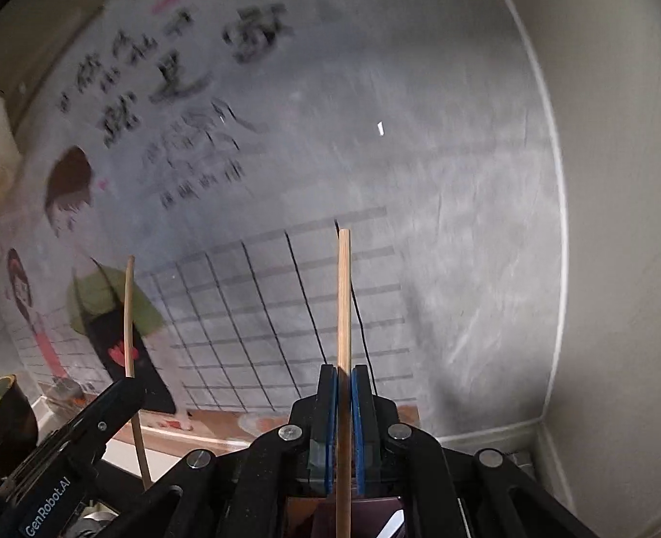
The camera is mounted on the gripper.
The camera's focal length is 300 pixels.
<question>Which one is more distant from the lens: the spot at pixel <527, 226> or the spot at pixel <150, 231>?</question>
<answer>the spot at pixel <150, 231></answer>
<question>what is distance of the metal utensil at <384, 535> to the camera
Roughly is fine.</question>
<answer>17 cm</answer>
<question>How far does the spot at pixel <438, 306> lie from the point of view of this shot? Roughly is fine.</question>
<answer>23 cm</answer>
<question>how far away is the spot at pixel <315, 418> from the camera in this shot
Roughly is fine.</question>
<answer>8 cm</answer>
